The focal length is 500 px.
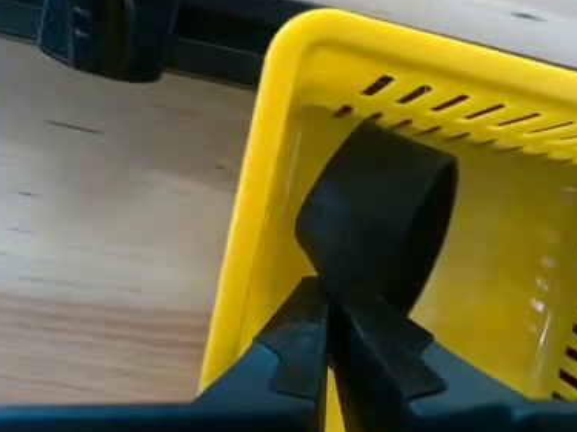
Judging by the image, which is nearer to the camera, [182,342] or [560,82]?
[560,82]

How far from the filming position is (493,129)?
0.116 m

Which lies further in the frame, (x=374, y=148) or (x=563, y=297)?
(x=563, y=297)

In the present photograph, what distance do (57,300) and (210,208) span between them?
4.8 cm

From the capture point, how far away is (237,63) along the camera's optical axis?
0.379 feet

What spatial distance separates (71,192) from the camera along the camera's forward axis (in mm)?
128

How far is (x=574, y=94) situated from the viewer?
82mm

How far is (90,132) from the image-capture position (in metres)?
0.126

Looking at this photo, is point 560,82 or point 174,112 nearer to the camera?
point 560,82

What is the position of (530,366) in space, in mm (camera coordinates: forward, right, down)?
(151, 74, 46)

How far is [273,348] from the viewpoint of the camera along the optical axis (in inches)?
2.77

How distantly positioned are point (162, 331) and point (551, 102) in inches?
4.27

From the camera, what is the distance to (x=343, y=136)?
0.427ft

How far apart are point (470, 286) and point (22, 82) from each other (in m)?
0.131

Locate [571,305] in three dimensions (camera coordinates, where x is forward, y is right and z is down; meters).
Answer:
(0.150, 0.085, 0.027)

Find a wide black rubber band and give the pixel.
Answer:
(377, 220)

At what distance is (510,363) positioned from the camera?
15.0cm

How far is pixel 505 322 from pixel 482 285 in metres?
0.014

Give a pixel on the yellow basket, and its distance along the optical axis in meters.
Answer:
(508, 245), 0.143 meters
